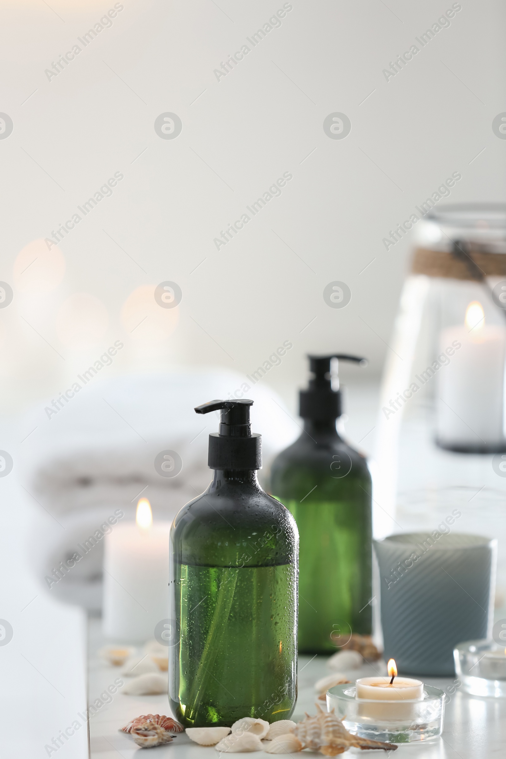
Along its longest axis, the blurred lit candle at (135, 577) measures 11 centimetres.
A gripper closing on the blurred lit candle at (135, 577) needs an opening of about 5 centimetres.
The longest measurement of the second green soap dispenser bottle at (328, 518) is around 20 centimetres.
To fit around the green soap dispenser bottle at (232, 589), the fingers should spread 7 centimetres.
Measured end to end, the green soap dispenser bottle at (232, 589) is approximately 18 centimetres.
